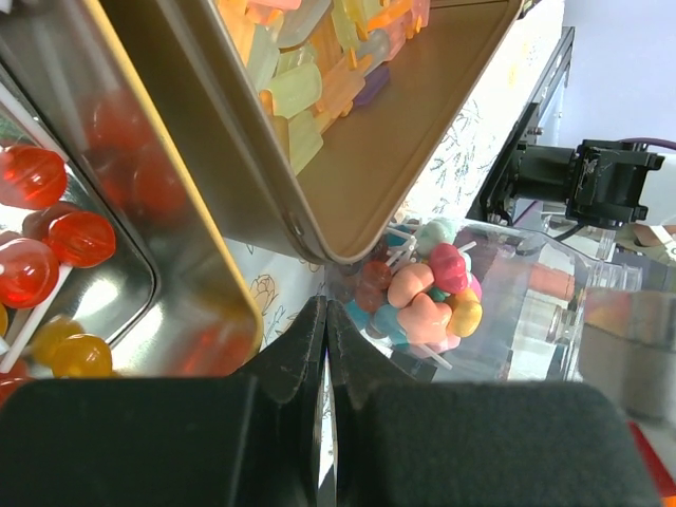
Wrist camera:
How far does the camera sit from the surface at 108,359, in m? roughly 0.111 meters
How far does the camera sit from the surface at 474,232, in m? roughly 0.194 meters
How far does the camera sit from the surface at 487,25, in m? roughly 0.184 meters
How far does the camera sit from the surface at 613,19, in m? roughly 0.569 meters
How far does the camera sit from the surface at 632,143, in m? roughly 0.403 meters
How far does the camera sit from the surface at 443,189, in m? roughly 0.325 meters
